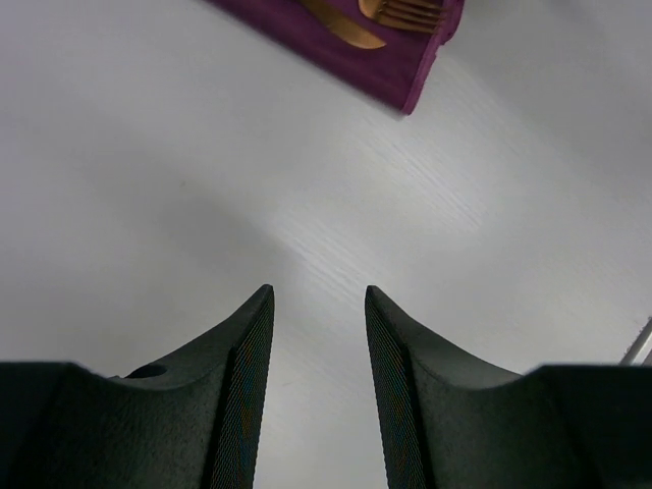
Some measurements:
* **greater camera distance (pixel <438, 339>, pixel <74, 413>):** Pixel <438, 339>
